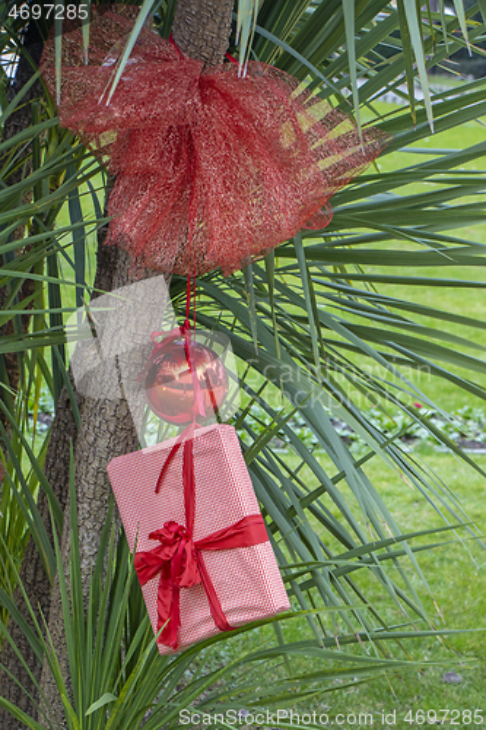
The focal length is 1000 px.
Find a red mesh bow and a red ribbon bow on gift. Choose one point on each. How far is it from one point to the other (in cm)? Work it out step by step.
Red mesh bow: at (202, 149), depth ≈ 133.3 cm
Red ribbon bow on gift: at (190, 556), depth ≈ 135.8 cm
Difference in the image plane ≈ 54.7 cm
Depth difference = 135.8 − 133.3 = 2.5 cm
Distance = √(difference in the image plane² + depth difference²) = √(54.7² + 2.5²) = 54.8 cm
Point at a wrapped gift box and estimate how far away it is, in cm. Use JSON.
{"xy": [210, 516], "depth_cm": 136.3}
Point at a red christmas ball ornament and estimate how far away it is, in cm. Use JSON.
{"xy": [181, 381], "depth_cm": 137.6}
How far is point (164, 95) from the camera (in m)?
1.332
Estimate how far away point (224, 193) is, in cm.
133.5
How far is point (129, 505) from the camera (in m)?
1.418
